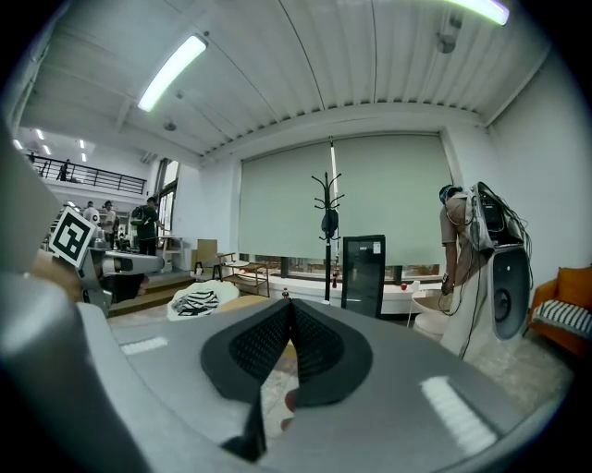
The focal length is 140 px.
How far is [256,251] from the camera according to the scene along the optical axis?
7.247 feet

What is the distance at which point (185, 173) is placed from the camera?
9.503ft

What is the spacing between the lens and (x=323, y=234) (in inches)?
72.37

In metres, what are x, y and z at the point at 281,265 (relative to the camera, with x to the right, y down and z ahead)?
(-0.176, 0.558, 2.065)

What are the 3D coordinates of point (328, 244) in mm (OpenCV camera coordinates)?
(346, 153, 1336)

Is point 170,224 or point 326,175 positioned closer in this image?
point 326,175

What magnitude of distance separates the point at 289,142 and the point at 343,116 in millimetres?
890

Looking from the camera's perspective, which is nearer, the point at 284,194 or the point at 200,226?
the point at 284,194

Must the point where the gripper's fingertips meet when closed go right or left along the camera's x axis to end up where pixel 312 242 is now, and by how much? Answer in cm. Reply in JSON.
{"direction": "right", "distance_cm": 26.4}

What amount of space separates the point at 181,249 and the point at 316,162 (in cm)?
296.9

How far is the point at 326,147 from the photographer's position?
6.061 ft

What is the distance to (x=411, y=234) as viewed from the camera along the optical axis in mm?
1417

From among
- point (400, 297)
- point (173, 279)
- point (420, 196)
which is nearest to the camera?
point (400, 297)

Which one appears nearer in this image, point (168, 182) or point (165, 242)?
point (165, 242)

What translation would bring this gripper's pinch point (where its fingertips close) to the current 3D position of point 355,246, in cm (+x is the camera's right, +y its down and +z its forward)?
(55.5, 10.2, 106.0)

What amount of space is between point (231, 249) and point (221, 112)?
2.12 metres

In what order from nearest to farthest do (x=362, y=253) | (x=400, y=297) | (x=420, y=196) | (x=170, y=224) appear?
(x=362, y=253) < (x=400, y=297) < (x=420, y=196) < (x=170, y=224)

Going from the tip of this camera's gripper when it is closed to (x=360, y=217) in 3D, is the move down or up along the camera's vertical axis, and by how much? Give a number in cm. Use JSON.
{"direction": "up", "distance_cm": 19.3}

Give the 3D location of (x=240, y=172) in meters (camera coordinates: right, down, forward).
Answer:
(-0.966, -1.042, 2.400)

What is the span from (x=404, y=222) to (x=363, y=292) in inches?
41.03

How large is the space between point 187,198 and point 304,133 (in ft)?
9.45

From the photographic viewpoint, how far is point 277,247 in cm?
207.2

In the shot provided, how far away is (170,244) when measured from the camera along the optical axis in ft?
8.19

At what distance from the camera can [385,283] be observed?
1577 mm

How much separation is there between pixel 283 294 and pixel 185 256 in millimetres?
2503

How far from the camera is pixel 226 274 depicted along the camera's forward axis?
207.6 cm

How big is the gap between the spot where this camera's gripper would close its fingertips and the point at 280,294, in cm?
191.6
